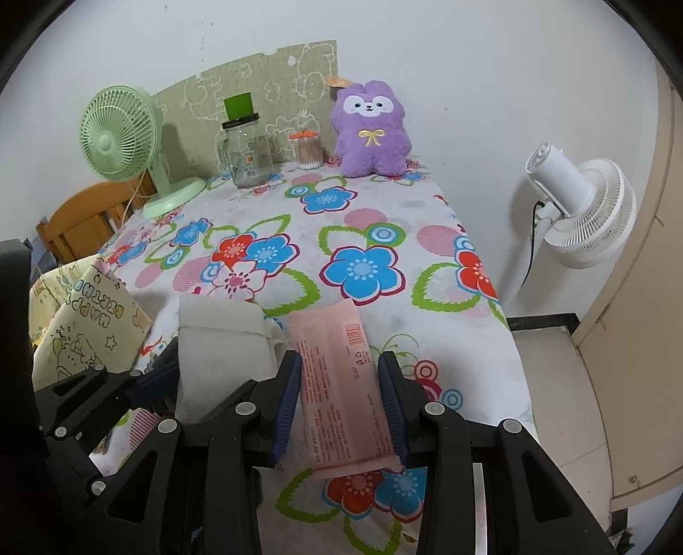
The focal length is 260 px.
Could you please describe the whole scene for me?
A table with a colourful flowered cover stands against a pale wall, holding a green fan, a glass jar with a green lid, a small container with an orange top, a purple plush toy and a folded white cloth. A white fan is off to the right near a door. In the foreground, a dark gripper is positioned around a pink packet.
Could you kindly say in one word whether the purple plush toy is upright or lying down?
Upright
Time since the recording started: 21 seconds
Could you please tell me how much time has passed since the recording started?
21 seconds have passed since the recording started.
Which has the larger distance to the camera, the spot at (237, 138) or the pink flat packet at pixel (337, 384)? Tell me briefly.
the spot at (237, 138)
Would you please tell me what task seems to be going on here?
The gripper seems to be picking up or placing a pink packet at the table.
